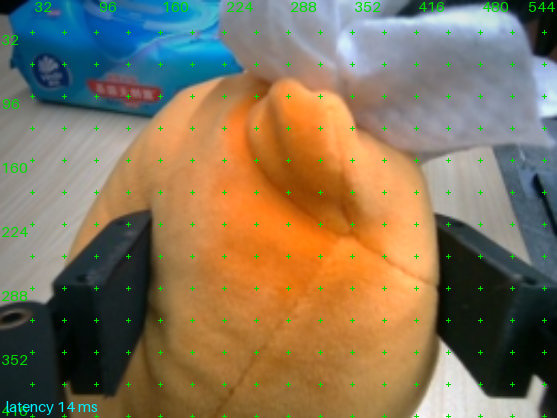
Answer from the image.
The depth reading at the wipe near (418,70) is 6.6 centimeters.
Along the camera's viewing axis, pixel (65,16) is 27.0 centimeters out.
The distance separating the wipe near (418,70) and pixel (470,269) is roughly 4.0 centimeters.
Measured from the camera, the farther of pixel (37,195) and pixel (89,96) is pixel (89,96).
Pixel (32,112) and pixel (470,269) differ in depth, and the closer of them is pixel (470,269).
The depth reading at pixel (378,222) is 6.9 centimeters.
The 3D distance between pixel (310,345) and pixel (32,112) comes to 32.7 centimeters.
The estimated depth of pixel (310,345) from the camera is 6.9 centimeters.
